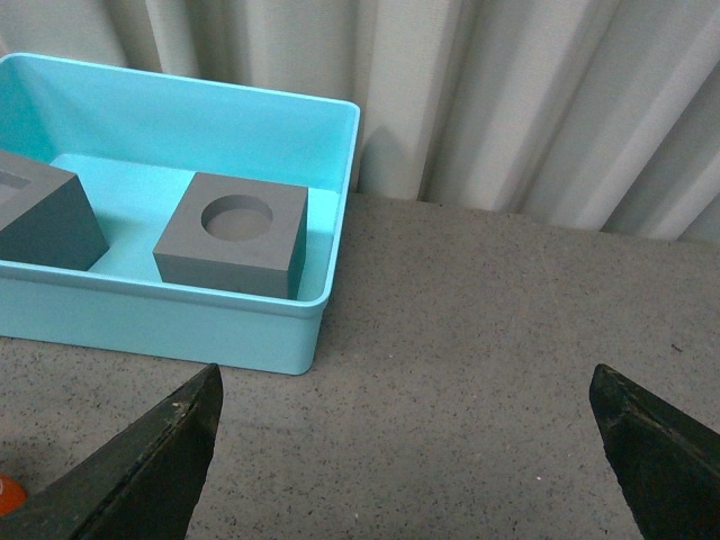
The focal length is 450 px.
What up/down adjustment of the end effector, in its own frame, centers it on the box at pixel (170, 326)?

It's 0.101 metres down in the gripper's frame.

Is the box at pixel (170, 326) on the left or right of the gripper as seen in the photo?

Looks like left.

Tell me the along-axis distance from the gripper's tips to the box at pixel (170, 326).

Looks like 0.154 metres.

